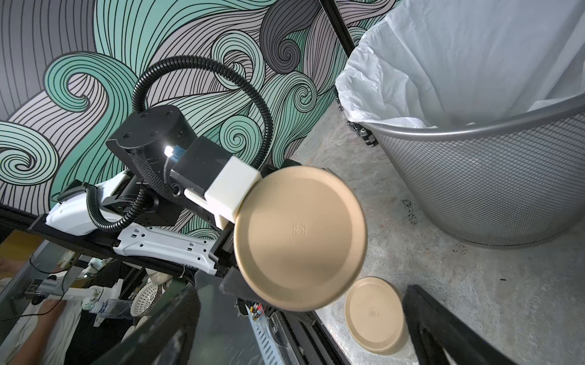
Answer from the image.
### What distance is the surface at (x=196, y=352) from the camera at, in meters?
About 0.564m

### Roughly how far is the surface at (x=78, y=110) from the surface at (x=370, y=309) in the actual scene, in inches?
About 29.6in

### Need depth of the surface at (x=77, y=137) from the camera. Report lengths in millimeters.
About 520mm

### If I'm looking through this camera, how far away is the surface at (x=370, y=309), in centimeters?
About 27.0cm

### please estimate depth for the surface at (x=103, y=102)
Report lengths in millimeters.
About 525mm

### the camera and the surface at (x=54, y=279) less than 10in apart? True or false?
False

